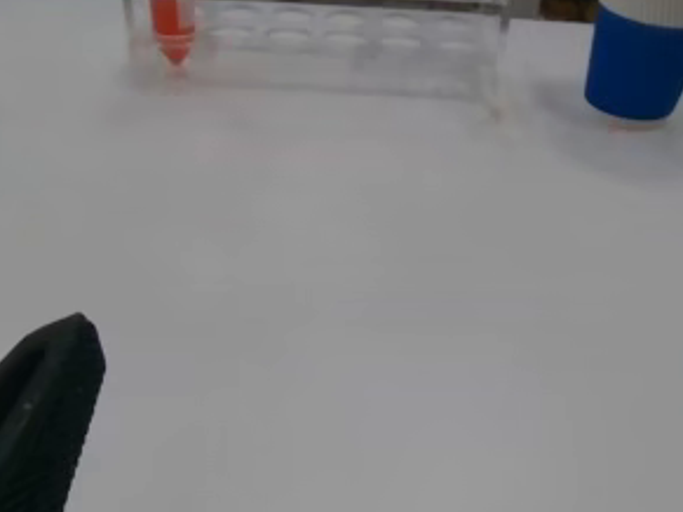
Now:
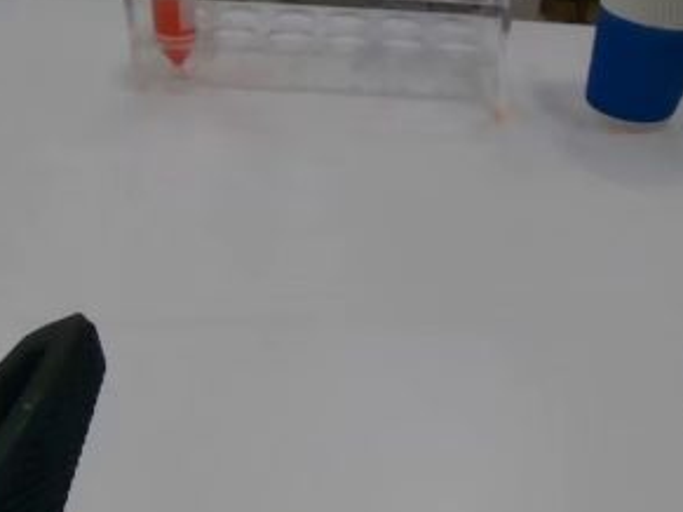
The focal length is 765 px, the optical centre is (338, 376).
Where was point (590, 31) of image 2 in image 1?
[588, 29]
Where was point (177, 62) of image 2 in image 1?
[175, 61]
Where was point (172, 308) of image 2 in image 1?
[170, 307]
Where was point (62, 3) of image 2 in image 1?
[61, 3]
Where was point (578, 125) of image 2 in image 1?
[577, 123]
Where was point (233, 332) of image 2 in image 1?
[231, 331]
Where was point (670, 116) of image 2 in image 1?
[669, 114]
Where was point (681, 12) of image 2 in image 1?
[680, 10]
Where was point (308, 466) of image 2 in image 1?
[306, 464]
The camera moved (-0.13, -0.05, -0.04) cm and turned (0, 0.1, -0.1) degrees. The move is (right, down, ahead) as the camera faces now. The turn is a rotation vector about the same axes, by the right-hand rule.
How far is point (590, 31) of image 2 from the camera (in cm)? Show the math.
Match in image 1: (588, 29)
Lens distortion: small
Without the rotation = (588, 29) rotated by (0, -0.1, 0.1) degrees = (587, 30)
Shift in x = 587 - 590 = -3 px, too small to triangulate
Depth by eye: about 61.6 cm
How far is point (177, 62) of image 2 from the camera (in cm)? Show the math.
Match in image 1: (175, 61)
Lens distortion: small
Without the rotation = (175, 61) rotated by (0, -0.1, 0.1) degrees = (174, 61)
Shift in x = 174 - 177 = -3 px, too small to triangulate
Depth by eye: about 50.8 cm
